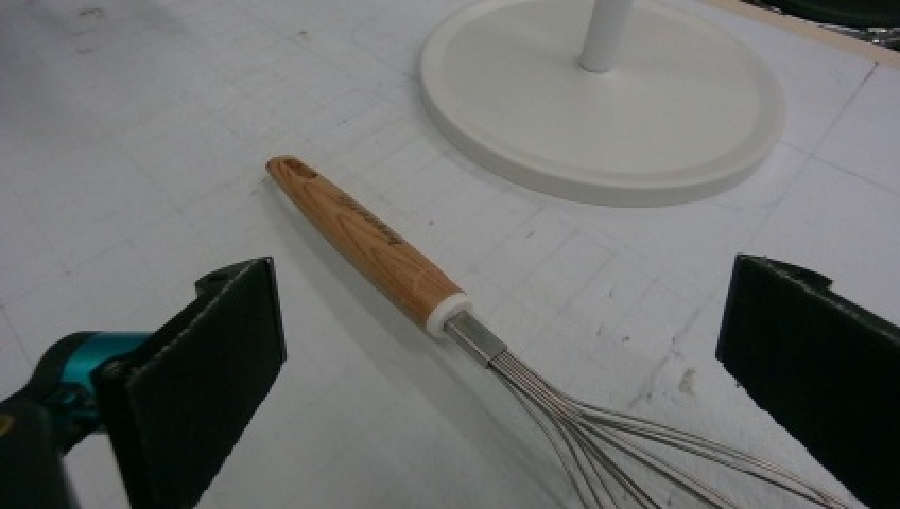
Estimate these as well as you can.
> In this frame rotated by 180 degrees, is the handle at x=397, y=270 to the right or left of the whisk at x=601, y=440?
Right.
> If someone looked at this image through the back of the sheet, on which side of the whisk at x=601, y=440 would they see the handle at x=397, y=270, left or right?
Right.
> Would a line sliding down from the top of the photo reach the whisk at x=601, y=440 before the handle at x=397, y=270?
No.
